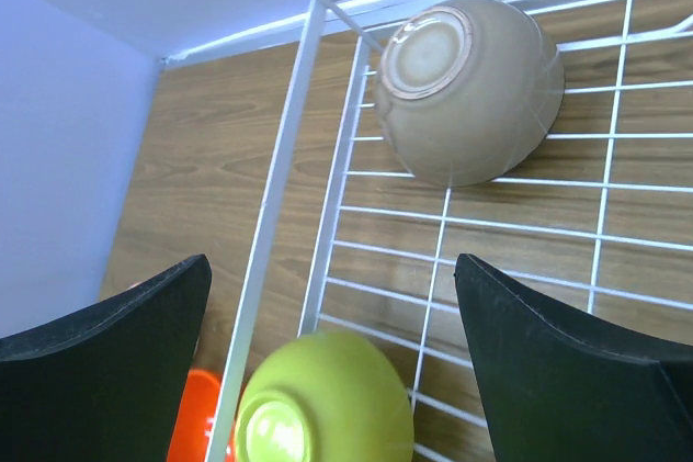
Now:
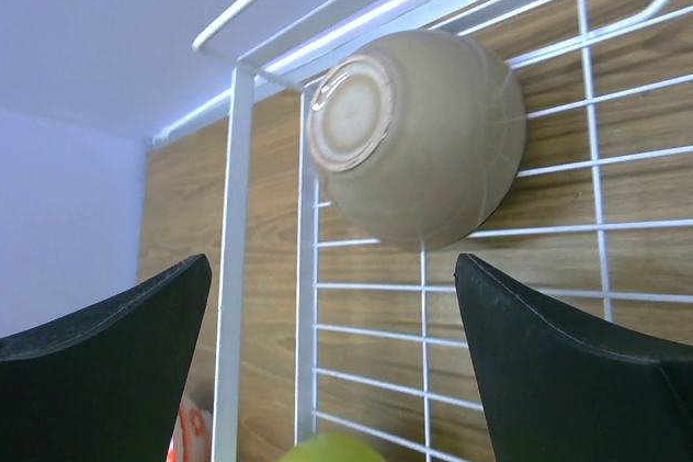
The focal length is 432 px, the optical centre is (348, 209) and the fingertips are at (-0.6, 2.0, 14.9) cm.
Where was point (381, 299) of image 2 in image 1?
[400, 223]
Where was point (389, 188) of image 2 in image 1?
[440, 125]
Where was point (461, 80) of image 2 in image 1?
[524, 49]
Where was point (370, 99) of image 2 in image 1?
[448, 46]
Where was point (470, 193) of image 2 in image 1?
[504, 145]
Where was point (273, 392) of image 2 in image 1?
[277, 309]
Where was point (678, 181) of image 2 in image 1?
[666, 169]
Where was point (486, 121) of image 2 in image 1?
[533, 88]
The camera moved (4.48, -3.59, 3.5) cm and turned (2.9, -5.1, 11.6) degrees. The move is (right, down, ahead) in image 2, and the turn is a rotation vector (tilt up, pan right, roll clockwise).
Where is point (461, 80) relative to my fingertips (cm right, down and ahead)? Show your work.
Match in image 1: (524, 49)
Lens distortion: small
With the camera's turn undone = (524, 49) rotated by (-2.9, 5.1, -11.6) degrees = (531, 31)
Parallax in x = 531 − 461 = 70 px
Pixels from centre = 531 − 348 = 183 px
Depth = (focal length × move right − pixels from centre × move ahead) / parallax = (432 × 4.48 − 183 × 3.5) / 70 = (1935.36 − 640.5) / 70 = 1294.86 / 70 = 18.5 cm
Right of the camera = (x − centre x) × depth / focal length = (461 − 348) × 18.5 / 432 = 4.8 cm
Down from the camera = (y − centre y) × depth / focal length = (80 − 209) × 18.5 / 432 = -5.5 cm
From the fingertips = (right, down, depth) − fingertips = (4.8, -5.5, 18.5) − (-0.6, 2.0, 14.9) = (5.4, -7.5, 3.6) cm
Between the fingers? no
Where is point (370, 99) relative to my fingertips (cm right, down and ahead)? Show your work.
Match in image 1: (448, 46)
Lens distortion: small
With the camera's turn undone = (448, 46) rotated by (-2.9, 5.1, -11.6) degrees = (454, 47)
Parallax in x = 454 − 370 = 84 px
Pixels from centre = 454 − 348 = 106 px
Depth = (focal length × move right − pixels from centre × move ahead) / parallax = (432 × 4.48 − 106 × 3.5) / 84 = (1935.36 − 371) / 84 = 1564.36 / 84 = 18.6 cm
Right of the camera = (x − centre x) × depth / focal length = (370 − 348) × 18.6 / 432 = 0.9 cm
Down from the camera = (y − centre y) × depth / focal length = (99 − 209) × 18.6 / 432 = -4.7 cm
From the fingertips = (right, down, depth) − fingertips = (0.9, -4.7, 18.6) − (-0.6, 2.0, 14.9) = (1.5, -6.7, 3.7) cm
Between the fingers? no
